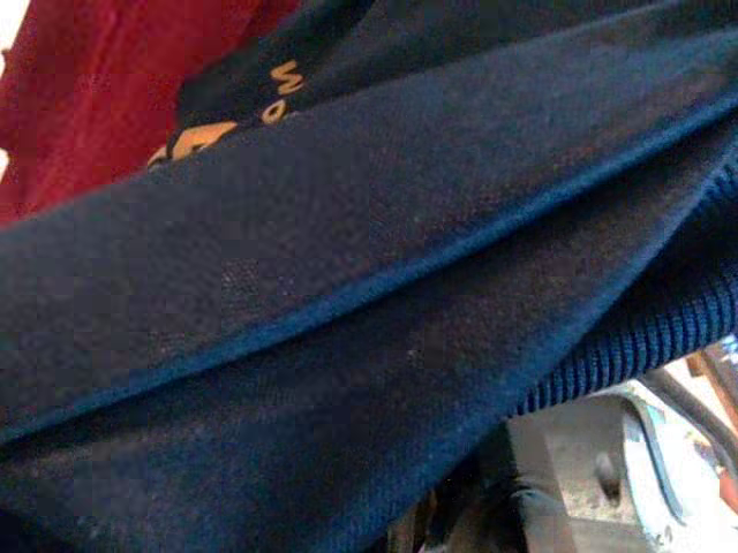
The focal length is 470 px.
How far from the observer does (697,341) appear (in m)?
0.064
